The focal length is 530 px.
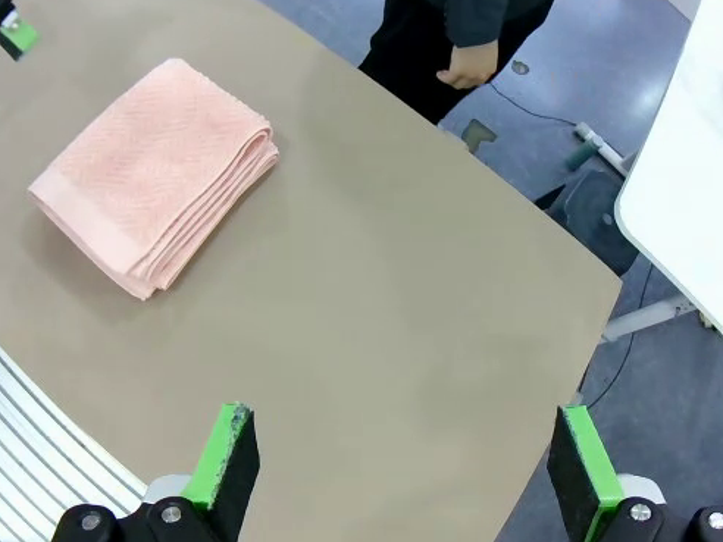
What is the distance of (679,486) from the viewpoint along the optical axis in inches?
63.18

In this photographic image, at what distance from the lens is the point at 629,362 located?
5.572 ft

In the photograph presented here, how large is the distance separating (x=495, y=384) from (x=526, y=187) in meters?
1.32

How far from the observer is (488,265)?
0.69 m

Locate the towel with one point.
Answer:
(156, 174)

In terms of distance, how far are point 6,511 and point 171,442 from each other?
0.746 ft

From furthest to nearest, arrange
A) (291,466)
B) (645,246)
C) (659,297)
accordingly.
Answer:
(659,297) → (645,246) → (291,466)

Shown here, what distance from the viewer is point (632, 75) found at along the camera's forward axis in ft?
7.18

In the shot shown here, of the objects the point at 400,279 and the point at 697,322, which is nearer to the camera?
the point at 400,279

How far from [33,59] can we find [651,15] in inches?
117.76

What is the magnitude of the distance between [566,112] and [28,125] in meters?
1.94

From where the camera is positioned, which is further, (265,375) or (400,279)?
(400,279)

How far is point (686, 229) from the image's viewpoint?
2.689ft

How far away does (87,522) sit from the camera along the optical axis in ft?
0.29

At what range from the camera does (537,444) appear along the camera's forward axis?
62.4cm

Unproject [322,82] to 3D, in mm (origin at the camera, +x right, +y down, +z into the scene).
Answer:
(-57, -264, 715)

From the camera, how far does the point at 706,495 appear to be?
63.82 inches

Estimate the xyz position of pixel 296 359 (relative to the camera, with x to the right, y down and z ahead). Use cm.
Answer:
(-7.5, 10.0, 59.3)
